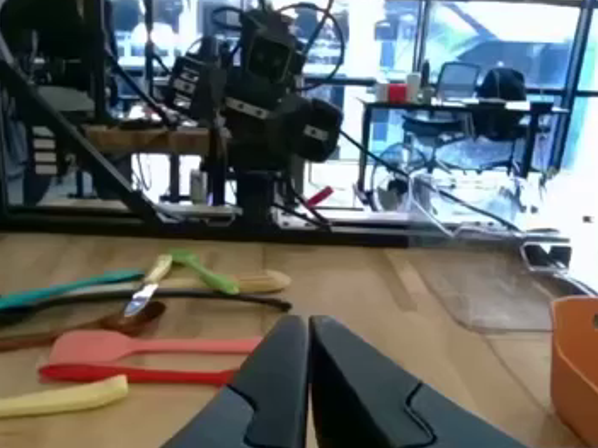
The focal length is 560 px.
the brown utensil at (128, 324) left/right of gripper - left
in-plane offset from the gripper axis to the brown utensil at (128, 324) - 0.14 meters left / 0.19 meters down
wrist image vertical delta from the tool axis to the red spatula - 0.18 meters down
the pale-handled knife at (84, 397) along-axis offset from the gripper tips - 0.24 meters
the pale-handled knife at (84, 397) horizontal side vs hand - left
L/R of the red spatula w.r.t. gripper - left
